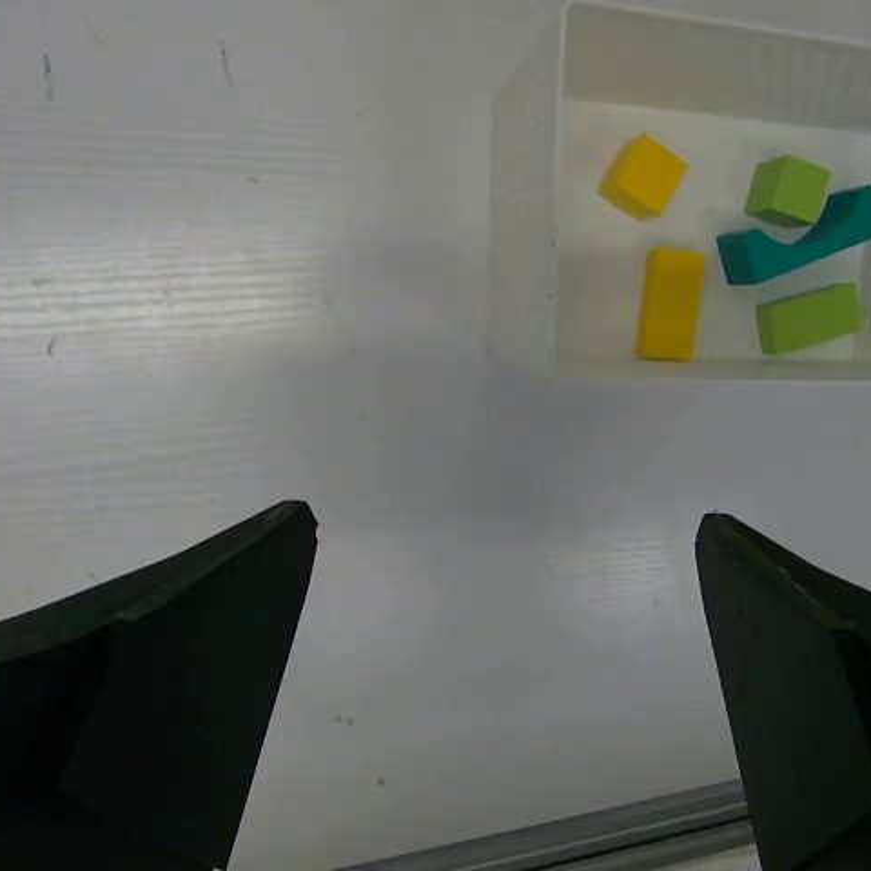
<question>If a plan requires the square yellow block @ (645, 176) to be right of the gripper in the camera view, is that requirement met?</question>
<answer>yes</answer>
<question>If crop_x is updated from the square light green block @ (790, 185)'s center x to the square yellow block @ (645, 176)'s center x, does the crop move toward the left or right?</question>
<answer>left</answer>
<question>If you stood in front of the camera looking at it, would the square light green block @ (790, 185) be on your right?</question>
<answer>no</answer>
